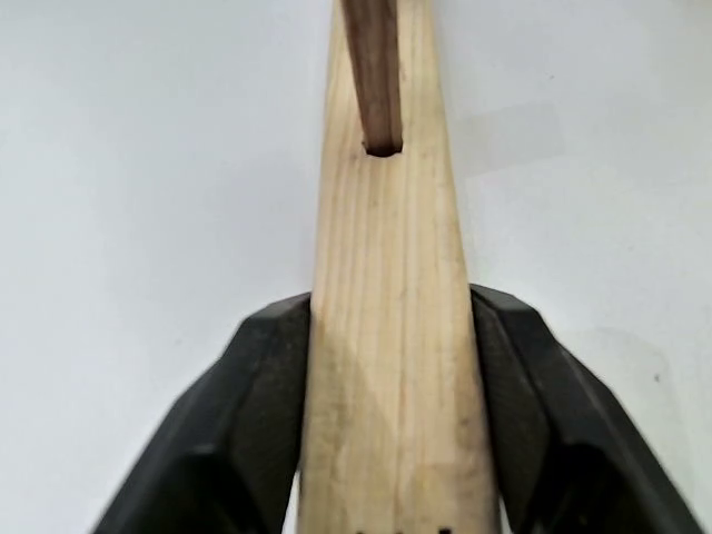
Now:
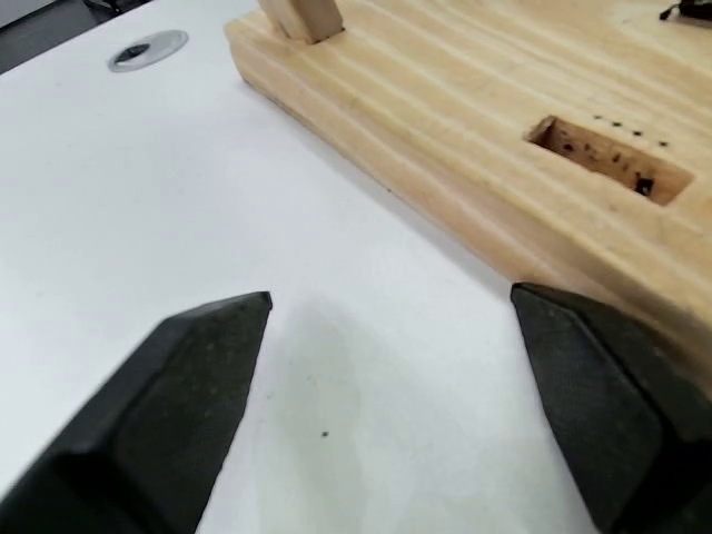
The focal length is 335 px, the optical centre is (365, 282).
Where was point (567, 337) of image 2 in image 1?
on the gripper
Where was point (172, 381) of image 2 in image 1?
on the gripper
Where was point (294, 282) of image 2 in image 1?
out of view
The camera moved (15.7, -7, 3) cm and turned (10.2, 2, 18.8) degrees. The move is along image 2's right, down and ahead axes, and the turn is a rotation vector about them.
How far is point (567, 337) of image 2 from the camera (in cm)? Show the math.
In image 1: it moves with the camera, so can't triangulate
Depth ≈ 6.8 cm
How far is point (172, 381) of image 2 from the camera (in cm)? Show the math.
In image 1: it moves with the camera, so can't triangulate
Depth ≈ 5.9 cm
